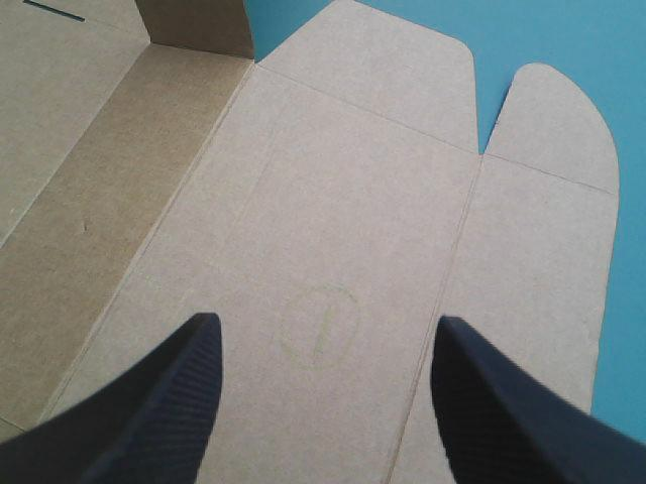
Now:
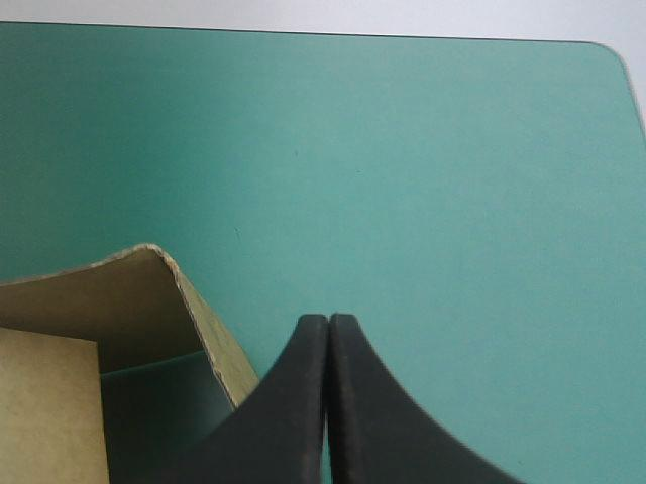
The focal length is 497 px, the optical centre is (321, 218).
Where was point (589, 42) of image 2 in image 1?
out of view
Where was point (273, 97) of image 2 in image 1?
out of view
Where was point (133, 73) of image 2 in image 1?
out of view
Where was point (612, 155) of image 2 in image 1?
out of view
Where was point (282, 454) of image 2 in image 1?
on the gripper
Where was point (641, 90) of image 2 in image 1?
out of view
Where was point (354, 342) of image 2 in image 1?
on the gripper
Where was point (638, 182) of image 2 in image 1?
out of view
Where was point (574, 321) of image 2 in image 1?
out of view
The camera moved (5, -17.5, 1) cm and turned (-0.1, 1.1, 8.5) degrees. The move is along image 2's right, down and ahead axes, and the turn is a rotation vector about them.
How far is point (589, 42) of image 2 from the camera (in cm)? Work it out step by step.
Match in image 1: out of view, so can't triangulate
Depth ≈ 48.4 cm
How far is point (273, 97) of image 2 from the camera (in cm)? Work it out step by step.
Match in image 1: out of view, so can't triangulate
Depth ≈ 46.0 cm
